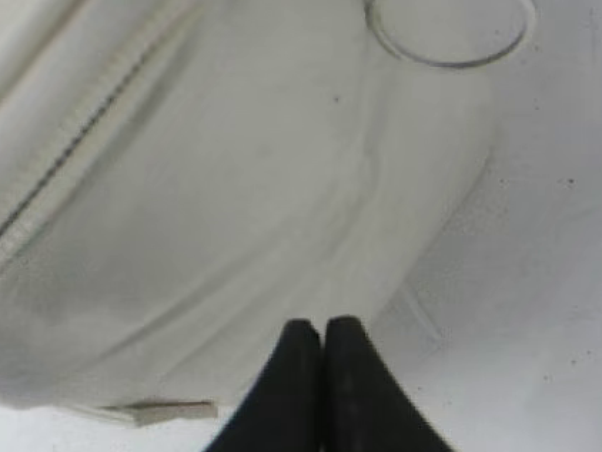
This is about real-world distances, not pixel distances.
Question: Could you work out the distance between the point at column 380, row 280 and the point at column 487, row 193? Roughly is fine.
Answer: around 4cm

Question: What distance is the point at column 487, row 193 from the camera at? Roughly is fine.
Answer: around 18cm

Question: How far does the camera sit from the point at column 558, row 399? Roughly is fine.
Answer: around 16cm

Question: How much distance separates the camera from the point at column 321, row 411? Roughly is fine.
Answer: around 10cm

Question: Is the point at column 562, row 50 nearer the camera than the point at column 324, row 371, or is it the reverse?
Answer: the point at column 324, row 371

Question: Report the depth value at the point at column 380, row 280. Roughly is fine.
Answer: around 18cm

